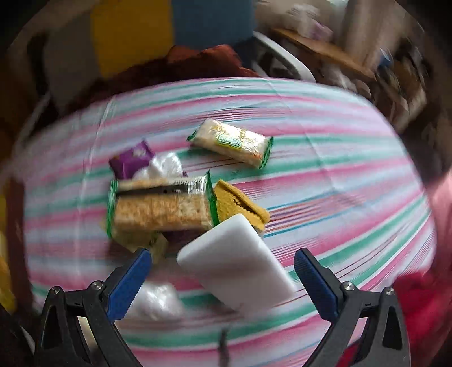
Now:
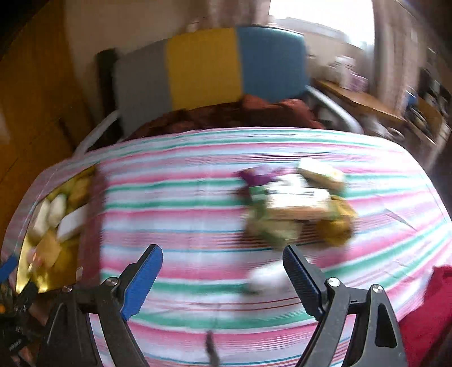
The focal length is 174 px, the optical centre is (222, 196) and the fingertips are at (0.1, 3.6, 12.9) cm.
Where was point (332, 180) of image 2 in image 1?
[242, 150]
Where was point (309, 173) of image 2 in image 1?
[207, 142]
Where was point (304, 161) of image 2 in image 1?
[202, 126]
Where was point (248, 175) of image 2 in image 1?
[116, 163]
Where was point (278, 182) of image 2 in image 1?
[147, 169]
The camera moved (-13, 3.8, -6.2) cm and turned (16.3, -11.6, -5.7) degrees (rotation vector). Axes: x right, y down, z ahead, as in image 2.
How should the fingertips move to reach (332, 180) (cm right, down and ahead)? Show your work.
Match in image 1: (242, 150)
Lens distortion: too large to triangulate
Depth ~ 27.0 cm
Right of the camera ~ 20.1 cm
Down from the camera ~ -3.0 cm
From the fingertips = (right, down, depth) - fingertips = (20.1, -3.0, 27.0) - (0.1, 3.6, 12.9) = (20.0, -6.6, 14.1) cm
Between the fingers? no
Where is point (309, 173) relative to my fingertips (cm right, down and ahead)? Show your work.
Match in image 1: (207, 142)
Lens distortion: too large to triangulate
Depth ~ 28.9 cm
Right of the camera ~ 16.1 cm
Down from the camera ~ -4.4 cm
From the fingertips = (right, down, depth) - fingertips = (16.1, -4.4, 28.9) - (0.1, 3.6, 12.9) = (16.0, -8.0, 16.0) cm
Between the fingers? no
